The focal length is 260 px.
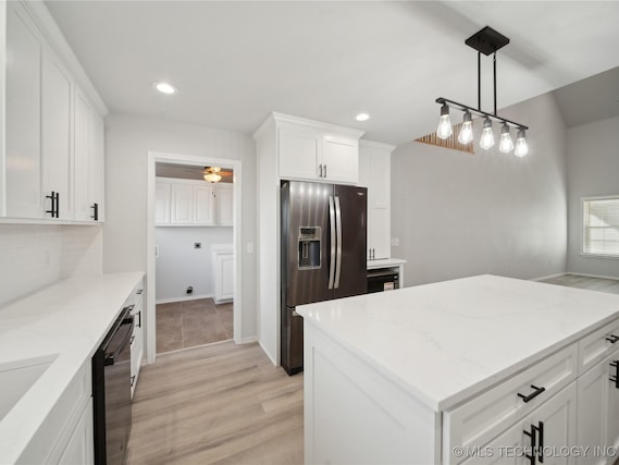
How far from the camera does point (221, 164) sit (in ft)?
9.70

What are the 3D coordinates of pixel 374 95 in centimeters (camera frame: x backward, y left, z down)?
(-224, -55, -117)

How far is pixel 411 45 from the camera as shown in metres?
1.64

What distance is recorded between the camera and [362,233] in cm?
280

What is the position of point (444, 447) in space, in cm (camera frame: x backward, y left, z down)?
(-72, -37, 58)

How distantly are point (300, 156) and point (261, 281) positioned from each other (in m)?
1.45

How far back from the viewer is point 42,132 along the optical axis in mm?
1333

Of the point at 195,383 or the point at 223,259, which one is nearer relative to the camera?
the point at 195,383

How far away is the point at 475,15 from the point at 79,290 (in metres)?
3.07

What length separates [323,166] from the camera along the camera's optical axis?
2.81m

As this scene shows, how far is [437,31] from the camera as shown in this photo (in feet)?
5.02

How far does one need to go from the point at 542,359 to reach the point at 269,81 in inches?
88.2

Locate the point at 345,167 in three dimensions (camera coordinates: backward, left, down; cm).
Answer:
(-296, -40, -74)

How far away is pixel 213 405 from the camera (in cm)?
203

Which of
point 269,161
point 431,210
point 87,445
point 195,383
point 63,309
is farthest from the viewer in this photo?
point 431,210

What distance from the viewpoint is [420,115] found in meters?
2.70

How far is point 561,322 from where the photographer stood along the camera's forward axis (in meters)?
1.18

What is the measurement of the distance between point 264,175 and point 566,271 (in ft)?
30.0

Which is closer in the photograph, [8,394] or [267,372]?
[8,394]

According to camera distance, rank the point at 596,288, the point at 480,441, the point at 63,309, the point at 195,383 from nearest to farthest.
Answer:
the point at 480,441
the point at 63,309
the point at 195,383
the point at 596,288

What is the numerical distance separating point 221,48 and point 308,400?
209cm

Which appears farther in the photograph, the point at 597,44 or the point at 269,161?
the point at 269,161

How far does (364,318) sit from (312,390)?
0.45 metres
